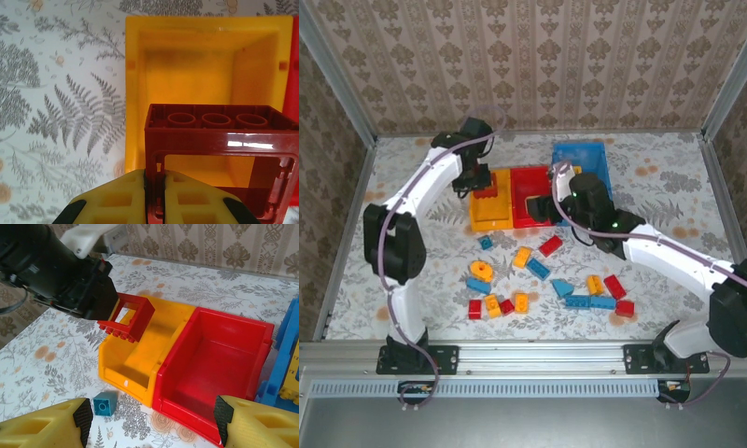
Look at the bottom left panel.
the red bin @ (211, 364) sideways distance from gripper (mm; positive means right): +108
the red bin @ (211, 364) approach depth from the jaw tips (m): 0.204
